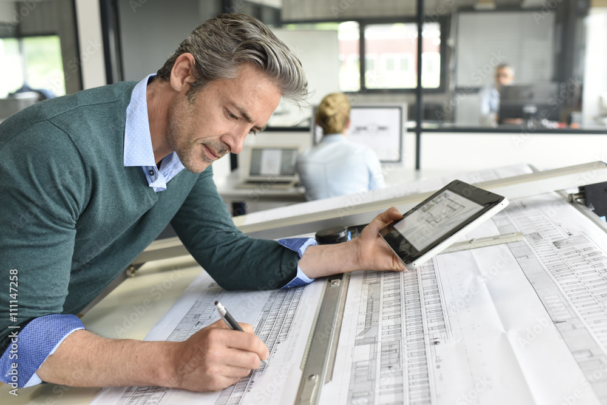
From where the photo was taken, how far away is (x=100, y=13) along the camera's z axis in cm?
343

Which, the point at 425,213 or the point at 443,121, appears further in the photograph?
the point at 443,121

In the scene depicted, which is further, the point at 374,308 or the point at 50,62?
the point at 50,62

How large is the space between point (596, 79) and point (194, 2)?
4058mm

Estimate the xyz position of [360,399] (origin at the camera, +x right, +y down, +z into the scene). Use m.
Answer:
(0.07, 0.24, 0.59)

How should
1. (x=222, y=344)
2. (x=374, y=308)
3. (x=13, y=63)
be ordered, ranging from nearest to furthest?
(x=222, y=344), (x=374, y=308), (x=13, y=63)

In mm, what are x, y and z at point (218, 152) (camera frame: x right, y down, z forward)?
(-171, -102, 991)

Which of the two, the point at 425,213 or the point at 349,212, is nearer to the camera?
the point at 425,213

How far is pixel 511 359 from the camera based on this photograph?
0.60m

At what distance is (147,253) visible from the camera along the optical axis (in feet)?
4.24

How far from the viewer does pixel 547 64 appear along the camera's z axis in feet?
18.2

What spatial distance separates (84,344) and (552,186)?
990 mm

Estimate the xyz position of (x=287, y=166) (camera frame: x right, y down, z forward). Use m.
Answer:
(-0.11, -0.24, 3.22)

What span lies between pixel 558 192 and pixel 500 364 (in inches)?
29.9

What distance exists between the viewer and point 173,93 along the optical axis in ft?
3.24

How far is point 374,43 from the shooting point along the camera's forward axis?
5.43 m

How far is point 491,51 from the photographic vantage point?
18.4 feet

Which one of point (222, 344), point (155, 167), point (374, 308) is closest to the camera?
point (222, 344)

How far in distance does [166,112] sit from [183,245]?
1.36ft

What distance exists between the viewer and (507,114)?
4090mm

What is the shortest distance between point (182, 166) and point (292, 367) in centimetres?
56

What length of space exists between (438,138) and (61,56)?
2.89m

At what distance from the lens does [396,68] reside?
6.07m
